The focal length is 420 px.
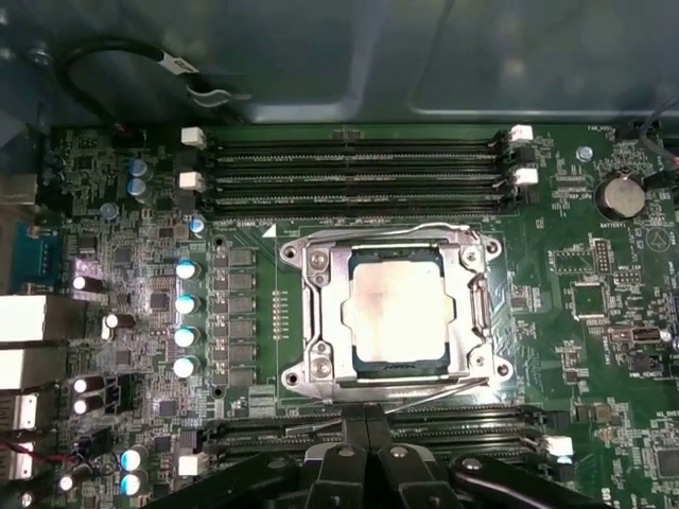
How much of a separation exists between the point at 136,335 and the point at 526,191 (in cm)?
18.2

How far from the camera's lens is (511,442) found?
0.18m

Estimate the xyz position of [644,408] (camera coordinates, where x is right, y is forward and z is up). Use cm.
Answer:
(14.0, 19.0, -6.8)

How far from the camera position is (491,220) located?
0.656ft

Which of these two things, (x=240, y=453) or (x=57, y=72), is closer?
(x=57, y=72)

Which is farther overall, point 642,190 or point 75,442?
point 642,190

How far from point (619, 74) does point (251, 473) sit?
201 millimetres

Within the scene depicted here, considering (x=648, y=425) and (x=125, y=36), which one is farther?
(x=648, y=425)

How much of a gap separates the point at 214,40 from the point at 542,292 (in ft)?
0.57

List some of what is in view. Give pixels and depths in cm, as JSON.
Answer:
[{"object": "cpu", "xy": [395, 315], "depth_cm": 18.2}, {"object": "green motherboard", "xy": [594, 319], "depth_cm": 19.5}]

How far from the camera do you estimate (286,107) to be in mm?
195

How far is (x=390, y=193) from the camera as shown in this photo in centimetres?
19.8

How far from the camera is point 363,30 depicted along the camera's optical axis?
144 millimetres

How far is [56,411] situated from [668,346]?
275 millimetres

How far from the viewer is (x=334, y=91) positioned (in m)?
0.18

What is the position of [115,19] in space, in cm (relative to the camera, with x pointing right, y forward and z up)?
(-7.2, 13.5, 7.8)

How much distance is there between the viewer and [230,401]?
180 millimetres

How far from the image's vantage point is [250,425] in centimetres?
17.5
